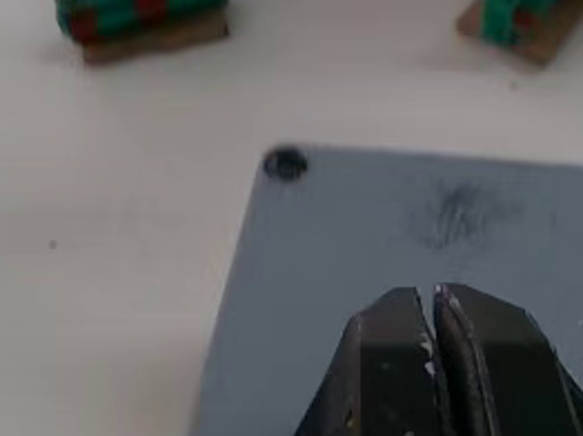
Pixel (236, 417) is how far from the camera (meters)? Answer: 0.120
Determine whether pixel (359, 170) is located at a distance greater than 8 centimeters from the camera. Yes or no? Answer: Yes
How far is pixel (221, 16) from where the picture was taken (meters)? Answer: 0.252
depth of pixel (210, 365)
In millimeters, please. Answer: 125
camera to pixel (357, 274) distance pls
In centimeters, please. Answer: 13.1
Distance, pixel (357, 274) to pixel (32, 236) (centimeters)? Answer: 11.7
